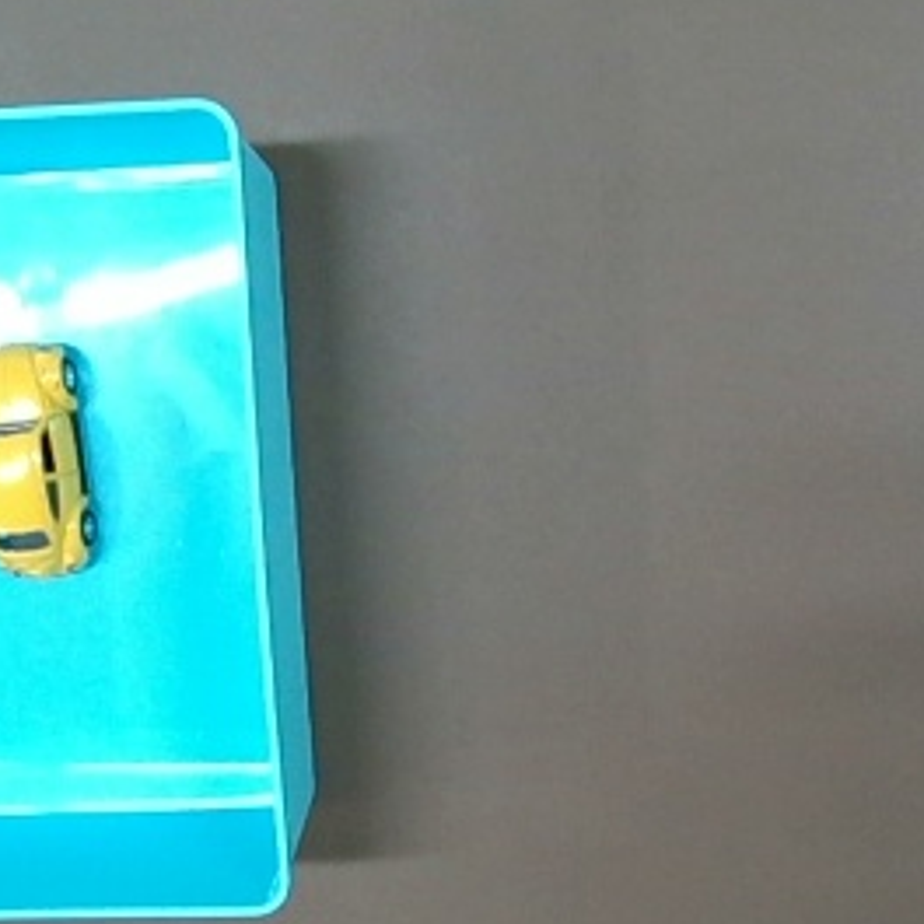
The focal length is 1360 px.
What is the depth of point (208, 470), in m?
0.625
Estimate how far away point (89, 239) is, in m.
0.611
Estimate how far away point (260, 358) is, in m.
0.542
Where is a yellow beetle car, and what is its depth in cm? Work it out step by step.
Position in the image: (19, 390)
Edge pixels: (11, 344), (40, 577)
Size in pixels = sqrt((40 - 11)**2 + (577 - 344)**2) = 235 px
Real size ~ 10.4 cm
Distance = focal length * real size / size in pixels = 1360 * 10.4 / 235 = 60.2 cm
